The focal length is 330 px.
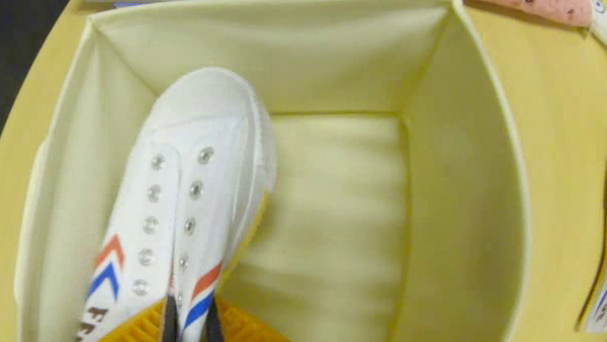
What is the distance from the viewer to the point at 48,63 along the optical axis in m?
0.329

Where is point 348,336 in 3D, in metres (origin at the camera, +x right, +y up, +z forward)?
(0.044, -0.139, 0.215)

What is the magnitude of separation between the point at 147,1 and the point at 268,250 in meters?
0.319

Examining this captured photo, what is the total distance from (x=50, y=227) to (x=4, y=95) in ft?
2.414

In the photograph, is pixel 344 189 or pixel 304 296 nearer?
pixel 304 296

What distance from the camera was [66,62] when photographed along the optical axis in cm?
32.5

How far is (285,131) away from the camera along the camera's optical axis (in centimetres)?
28.0

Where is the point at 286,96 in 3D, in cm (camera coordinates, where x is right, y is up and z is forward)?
(-1.1, 6.2, 23.5)

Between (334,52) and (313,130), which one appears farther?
(313,130)

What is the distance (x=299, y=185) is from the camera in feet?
0.862

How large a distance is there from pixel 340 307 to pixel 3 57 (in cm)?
85.3

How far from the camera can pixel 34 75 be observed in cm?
32.4

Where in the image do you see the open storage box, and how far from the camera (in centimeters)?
(454, 122), 16.3 centimeters

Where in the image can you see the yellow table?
(567, 122)

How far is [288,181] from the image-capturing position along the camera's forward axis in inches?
10.40

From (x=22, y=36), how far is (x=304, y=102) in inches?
29.81

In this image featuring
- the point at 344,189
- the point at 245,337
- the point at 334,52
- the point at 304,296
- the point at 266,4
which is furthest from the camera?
the point at 344,189

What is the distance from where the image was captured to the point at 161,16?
0.453ft

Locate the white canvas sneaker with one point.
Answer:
(181, 193)

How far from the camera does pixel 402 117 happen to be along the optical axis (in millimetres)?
272
